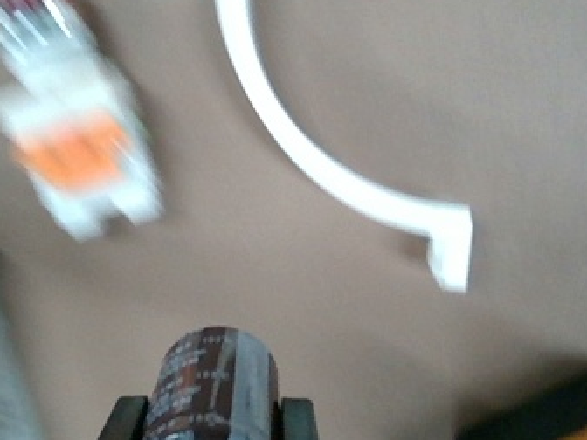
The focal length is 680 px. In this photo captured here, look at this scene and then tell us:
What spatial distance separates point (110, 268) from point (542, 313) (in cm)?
16.2

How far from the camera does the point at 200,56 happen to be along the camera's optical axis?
0.234 metres

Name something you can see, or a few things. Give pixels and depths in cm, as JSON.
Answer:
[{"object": "small black cylindrical capacitor", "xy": [201, 435], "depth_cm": 12.4}]

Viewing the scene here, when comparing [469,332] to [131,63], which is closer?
[131,63]

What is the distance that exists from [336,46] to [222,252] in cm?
8.5

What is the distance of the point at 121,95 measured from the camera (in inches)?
8.54

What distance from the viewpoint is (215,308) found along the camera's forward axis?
0.839 ft

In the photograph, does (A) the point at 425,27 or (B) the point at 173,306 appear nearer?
(A) the point at 425,27

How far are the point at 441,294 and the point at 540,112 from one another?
0.074m

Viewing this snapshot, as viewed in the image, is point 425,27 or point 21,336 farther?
point 21,336

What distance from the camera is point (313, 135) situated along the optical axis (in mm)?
240

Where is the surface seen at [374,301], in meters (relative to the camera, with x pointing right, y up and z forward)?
(0.030, -0.030, 0.255)

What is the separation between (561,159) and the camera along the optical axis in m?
0.243

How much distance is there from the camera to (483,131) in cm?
24.1

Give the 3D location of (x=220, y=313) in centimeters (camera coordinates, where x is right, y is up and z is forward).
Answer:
(-2.8, -3.5, 25.6)

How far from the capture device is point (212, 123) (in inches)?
9.43

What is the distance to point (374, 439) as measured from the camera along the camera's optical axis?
26.8cm

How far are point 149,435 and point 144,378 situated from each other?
0.452 ft
